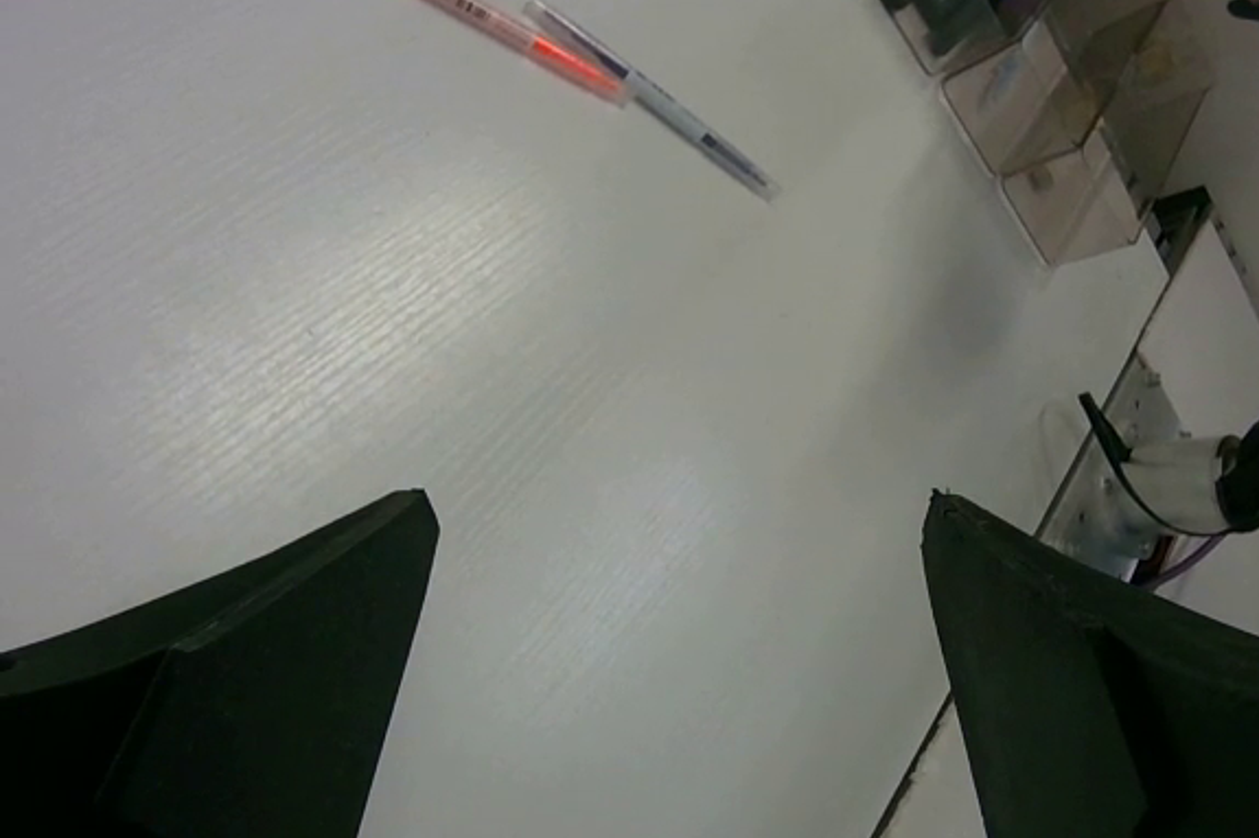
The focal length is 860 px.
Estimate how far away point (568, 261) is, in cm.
38.0
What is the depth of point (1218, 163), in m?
0.739
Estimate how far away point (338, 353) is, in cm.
31.8
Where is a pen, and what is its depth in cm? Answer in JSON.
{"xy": [660, 103], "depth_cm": 41.3}
